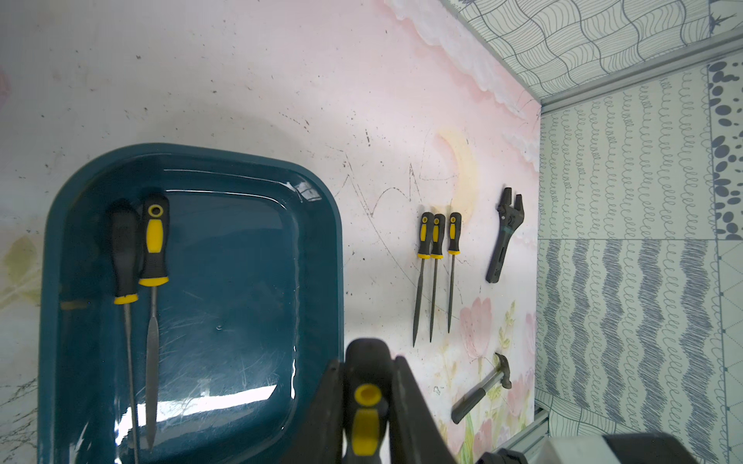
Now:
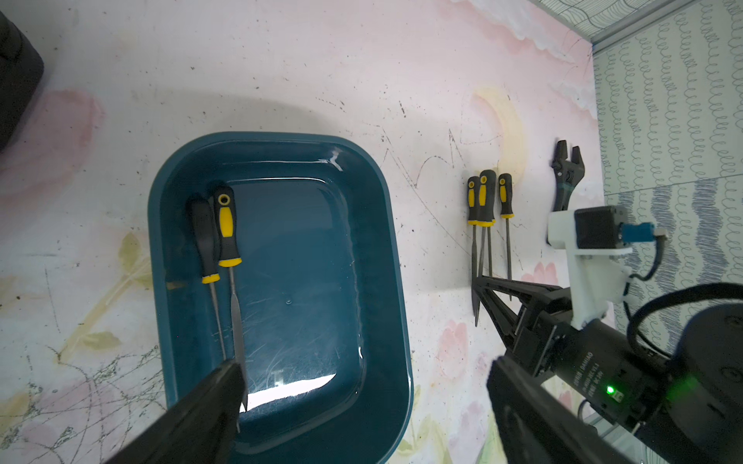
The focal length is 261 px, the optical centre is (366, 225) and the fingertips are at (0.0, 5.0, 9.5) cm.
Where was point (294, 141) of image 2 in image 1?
[248, 162]
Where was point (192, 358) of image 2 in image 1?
[87, 392]
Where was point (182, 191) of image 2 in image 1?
[103, 195]
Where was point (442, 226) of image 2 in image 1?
[392, 257]
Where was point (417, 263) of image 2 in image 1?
[364, 291]
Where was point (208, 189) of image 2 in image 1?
[139, 196]
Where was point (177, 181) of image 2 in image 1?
[98, 185]
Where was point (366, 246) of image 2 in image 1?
[312, 273]
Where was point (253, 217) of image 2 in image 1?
[190, 232]
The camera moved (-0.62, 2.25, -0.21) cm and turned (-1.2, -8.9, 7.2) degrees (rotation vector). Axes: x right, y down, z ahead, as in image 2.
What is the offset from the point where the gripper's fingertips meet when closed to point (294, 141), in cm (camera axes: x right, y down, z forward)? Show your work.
Same point in image 1: (248, 162)
Lens distortion: small
Corrected for the turn = (248, 162) rotated by (1.2, 8.9, -7.2) degrees = (287, 172)
Shift in y = 172 - 141 = 31 px
Pixels from centre = 172 - 225 = -53 px
Depth = (focal length * move down - pixels from centre * move ahead) / shift = (261 * 2.25 - (-53) * (-0.21)) / 31 = (587.25 - 11.13) / 31 = 576.12 / 31 = 18.6 cm
Right of the camera ≈ -5.1 cm
Down from the camera ≈ -5.6 cm
Offset = (right, down, depth) - fingertips = (-5.1, -5.6, 18.6) - (0.0, 5.0, 9.5) = (-5.1, -10.6, 9.1) cm
Would the fingertips close on that exact spot? no
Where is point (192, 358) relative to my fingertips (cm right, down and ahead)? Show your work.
Same point in image 1: (87, 392)
Lens distortion: small
Corrected for the turn = (87, 392) rotated by (1.2, 8.9, -7.2) degrees = (183, 390)
Shift in y = 390 - 358 = 32 px
Pixels from centre = 390 - 225 = 165 px
Depth = (focal length * move down - pixels from centre * move ahead) / shift = (261 * 2.25 - 165 * (-0.21)) / 32 = (587.25 - (-34.65)) / 32 = 621.9 / 32 = 19.4 cm
Right of the camera ≈ -13.0 cm
Down from the camera ≈ 9.2 cm
Offset = (right, down, depth) - fingertips = (-13.0, 9.2, 19.4) - (0.0, 5.0, 9.5) = (-13.0, 4.2, 9.9) cm
Would the fingertips close on that exact spot? no
